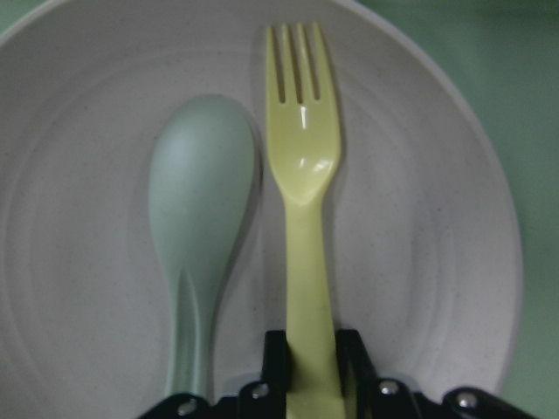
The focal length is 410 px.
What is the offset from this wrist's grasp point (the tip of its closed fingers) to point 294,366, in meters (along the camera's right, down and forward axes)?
(-0.007, -0.005, -0.022)

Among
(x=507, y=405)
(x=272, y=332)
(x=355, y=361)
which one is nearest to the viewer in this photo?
(x=507, y=405)

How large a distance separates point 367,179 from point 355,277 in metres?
0.04

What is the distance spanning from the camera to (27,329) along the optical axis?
153 mm

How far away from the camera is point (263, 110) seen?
14.0cm

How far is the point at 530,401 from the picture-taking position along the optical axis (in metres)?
0.15

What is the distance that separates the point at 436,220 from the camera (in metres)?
0.14

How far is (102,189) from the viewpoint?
5.78 inches

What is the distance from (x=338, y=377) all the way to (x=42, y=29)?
0.14 m

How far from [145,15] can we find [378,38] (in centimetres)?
7.1

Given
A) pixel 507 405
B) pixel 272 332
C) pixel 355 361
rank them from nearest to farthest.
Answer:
pixel 507 405 → pixel 355 361 → pixel 272 332

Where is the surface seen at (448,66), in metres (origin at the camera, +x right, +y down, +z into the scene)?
(0.058, -0.050, 0.140)

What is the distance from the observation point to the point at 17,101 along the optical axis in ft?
0.43

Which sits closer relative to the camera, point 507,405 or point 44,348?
point 507,405

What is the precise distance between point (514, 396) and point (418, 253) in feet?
0.23

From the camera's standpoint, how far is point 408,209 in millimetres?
141

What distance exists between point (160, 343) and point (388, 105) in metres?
0.12

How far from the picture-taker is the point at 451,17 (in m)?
0.14

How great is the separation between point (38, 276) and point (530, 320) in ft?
0.60

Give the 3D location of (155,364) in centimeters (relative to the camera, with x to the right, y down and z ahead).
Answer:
(-4.8, 5.9, 15.7)

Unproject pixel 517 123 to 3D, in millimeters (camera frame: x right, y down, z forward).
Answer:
(83, -31, 141)

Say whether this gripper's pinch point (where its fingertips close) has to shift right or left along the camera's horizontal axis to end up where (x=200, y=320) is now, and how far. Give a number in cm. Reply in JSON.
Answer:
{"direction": "left", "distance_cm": 4.2}

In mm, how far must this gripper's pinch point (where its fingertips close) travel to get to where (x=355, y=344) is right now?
31

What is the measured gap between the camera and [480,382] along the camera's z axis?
0.433ft

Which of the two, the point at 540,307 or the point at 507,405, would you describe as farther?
the point at 540,307
